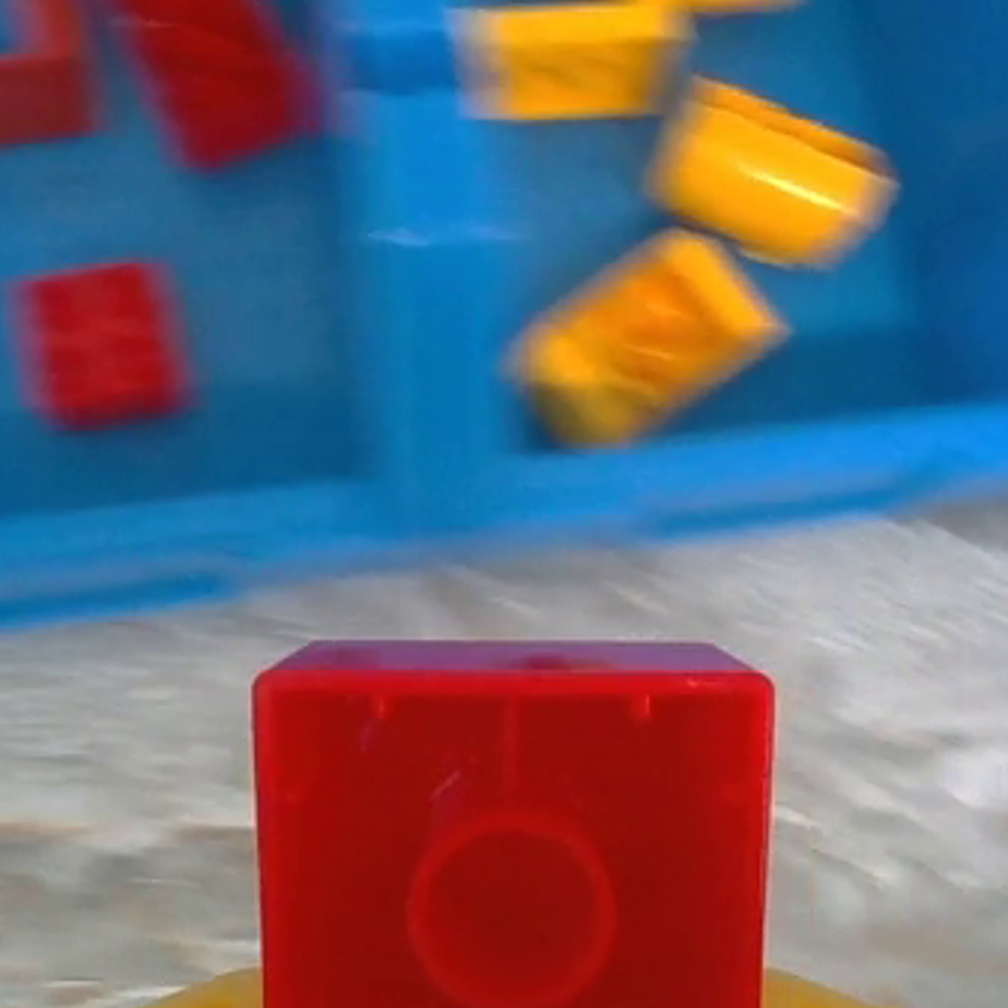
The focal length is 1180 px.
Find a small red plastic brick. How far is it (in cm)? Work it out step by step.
Pixel: (512, 836)
Edges: (264, 979), (761, 979)
Size in pixels = 761 - 264 = 497 px
Actual size ~ 2.7 cm
Depth = focal length * actual size / size in pixels = 1180 * 2.7 / 497 = 6.4 cm
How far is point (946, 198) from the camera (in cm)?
28.8
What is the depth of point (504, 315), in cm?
19.7
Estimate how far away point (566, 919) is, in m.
0.063
